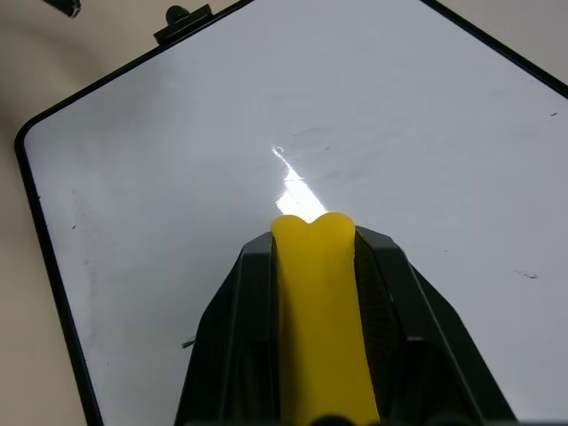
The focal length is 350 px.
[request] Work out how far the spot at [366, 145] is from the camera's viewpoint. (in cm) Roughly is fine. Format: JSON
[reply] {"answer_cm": 13}
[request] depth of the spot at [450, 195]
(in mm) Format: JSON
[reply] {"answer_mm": 118}
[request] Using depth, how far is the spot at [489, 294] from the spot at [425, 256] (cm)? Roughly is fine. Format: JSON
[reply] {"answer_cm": 2}
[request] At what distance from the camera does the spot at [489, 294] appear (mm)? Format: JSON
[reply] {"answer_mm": 103}
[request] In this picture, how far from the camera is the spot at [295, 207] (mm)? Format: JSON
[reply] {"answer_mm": 125}
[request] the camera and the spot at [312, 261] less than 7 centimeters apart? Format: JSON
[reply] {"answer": false}
